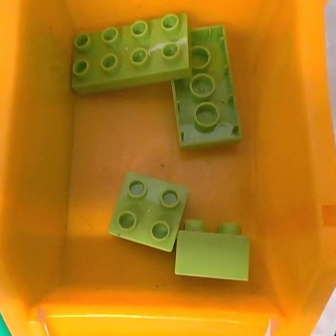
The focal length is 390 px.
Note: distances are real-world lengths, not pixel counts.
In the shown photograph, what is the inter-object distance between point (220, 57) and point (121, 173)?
8.0cm

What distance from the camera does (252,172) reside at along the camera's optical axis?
0.206 metres

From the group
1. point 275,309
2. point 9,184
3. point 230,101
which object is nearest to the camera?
point 9,184

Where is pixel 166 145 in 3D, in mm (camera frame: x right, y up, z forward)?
(-1, 12, 211)

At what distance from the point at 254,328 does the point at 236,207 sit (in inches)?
2.61

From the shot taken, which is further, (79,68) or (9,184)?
(79,68)

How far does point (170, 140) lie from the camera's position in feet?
0.694

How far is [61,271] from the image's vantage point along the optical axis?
191mm

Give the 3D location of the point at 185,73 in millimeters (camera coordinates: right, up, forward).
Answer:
(8, 47, 200)

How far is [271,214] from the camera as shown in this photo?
17.5 cm

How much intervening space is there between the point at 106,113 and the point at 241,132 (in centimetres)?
7.4

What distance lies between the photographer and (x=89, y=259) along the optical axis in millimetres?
198

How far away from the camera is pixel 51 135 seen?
176 mm

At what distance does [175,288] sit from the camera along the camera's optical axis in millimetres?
187

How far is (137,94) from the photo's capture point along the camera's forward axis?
0.218 metres

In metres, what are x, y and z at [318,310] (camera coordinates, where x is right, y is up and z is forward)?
(0.054, -0.051, 0.138)

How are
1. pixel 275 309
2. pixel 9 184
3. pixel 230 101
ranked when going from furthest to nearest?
1. pixel 230 101
2. pixel 275 309
3. pixel 9 184

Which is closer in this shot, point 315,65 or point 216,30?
point 315,65

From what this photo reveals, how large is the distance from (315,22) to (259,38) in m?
0.056

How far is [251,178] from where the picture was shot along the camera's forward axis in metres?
0.206

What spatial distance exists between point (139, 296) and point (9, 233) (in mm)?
65

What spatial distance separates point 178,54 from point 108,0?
44 mm

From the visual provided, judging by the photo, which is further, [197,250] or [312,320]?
[197,250]
